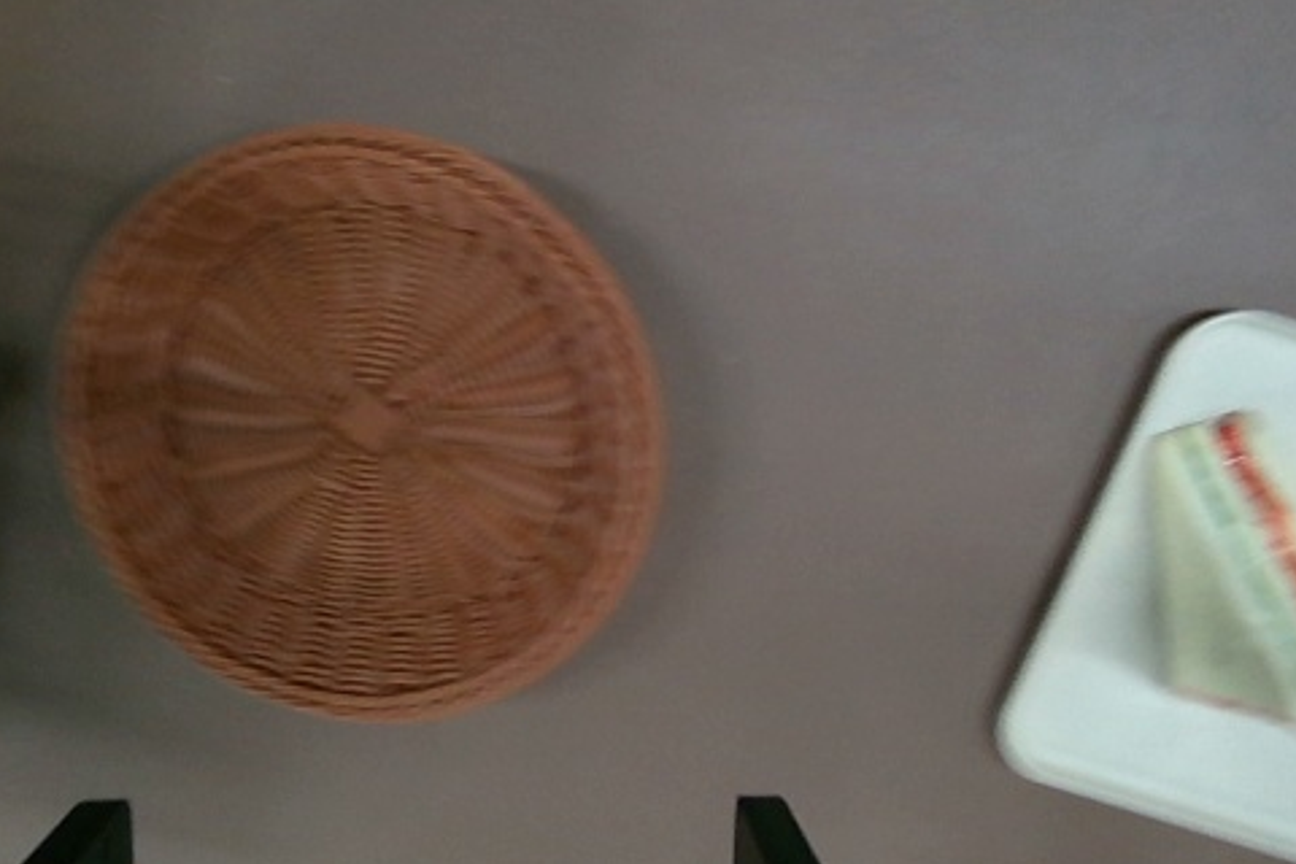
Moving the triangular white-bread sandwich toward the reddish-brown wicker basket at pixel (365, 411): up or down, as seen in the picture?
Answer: Up.
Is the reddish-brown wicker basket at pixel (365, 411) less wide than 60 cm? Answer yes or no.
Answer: Yes.
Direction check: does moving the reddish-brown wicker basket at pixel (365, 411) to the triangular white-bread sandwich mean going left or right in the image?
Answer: Right.
